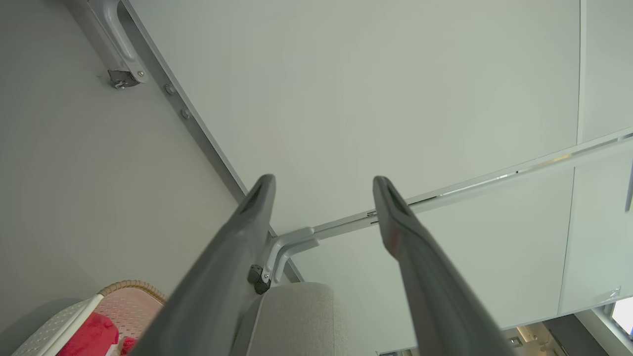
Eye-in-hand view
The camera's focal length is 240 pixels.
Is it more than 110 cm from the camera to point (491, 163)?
No
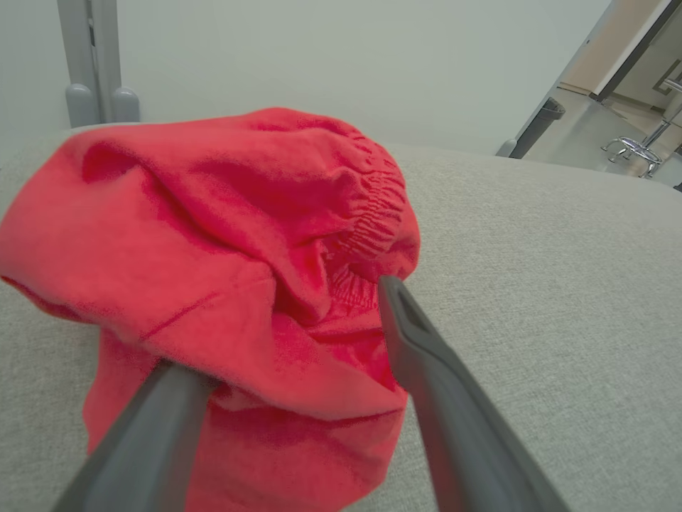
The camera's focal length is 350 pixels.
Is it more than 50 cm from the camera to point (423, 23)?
Yes
